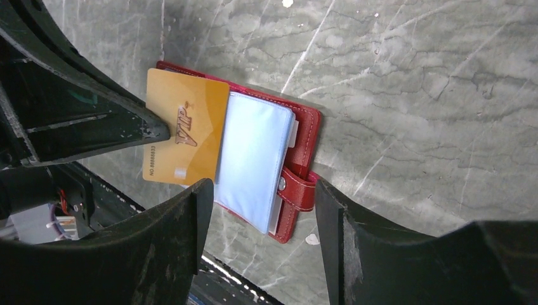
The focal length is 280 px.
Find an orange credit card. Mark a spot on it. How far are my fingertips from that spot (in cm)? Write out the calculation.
Where the fingertips would meet: at (263, 185), depth ≈ 14.9 cm
Orange credit card: at (187, 98), depth ≈ 19.1 cm
Forward = object depth - fingertip depth = 19.1 - 14.9 = 4.2 cm
Right of the fingertips ≈ -5.4 cm
Down from the fingertips ≈ -5.5 cm
Straight-line distance = √(forward² + right² + down²) = √(4.2² + (-5.4)² + (-5.5)²) = 8.8 cm
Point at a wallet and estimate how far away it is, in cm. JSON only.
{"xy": [297, 178], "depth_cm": 17.9}
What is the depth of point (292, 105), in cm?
17.9
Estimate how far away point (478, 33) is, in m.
0.125
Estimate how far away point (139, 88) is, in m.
0.267
